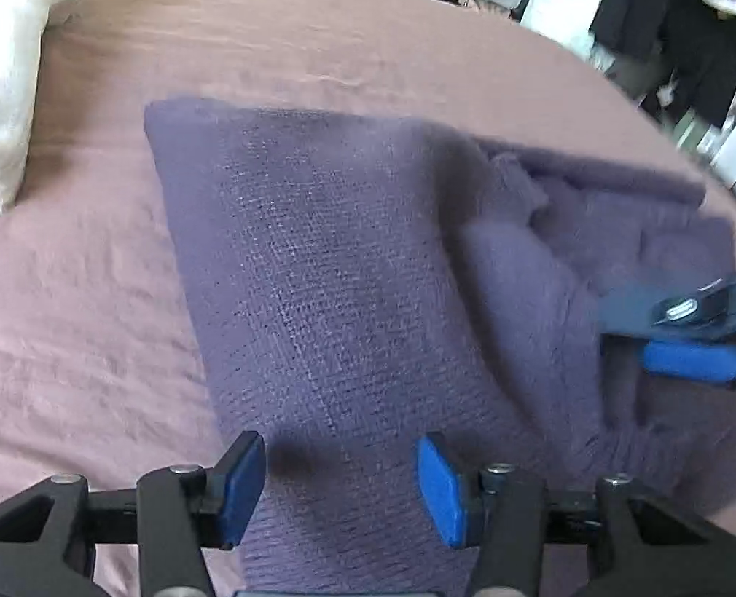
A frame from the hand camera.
**What's the depth of point 635,208 in this frame (m)?**
Roughly 0.413 m

**Say how far point 367,424 is from point 300,495. Measure in m.**
Roughly 0.030 m

**Guess how far point 329,389 is from the lens. Measure in m.**
Roughly 0.165 m

**How much distance separates the camera from point 436,73 (m)?**
Roughly 0.527 m

**Which one is less deep in the scene, point 597,182 or point 367,424?**
Point 367,424

**Looking at this photo, what's the depth of point 300,495 (m)?**
Roughly 0.144 m

**Checking: how far is point 675,90 from my camera right now (m)?**
Roughly 1.463 m

